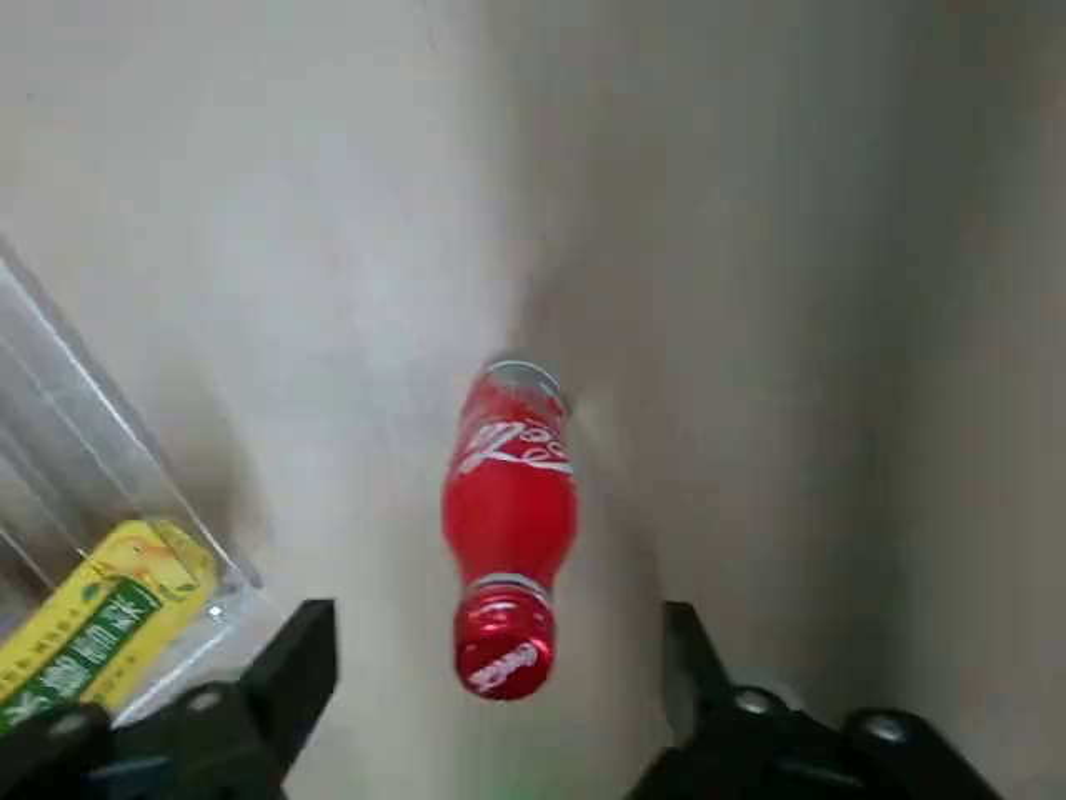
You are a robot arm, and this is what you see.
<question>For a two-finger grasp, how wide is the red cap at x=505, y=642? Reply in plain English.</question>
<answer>Side to side, the width of the red cap at x=505, y=642 is about 2.7 cm.</answer>
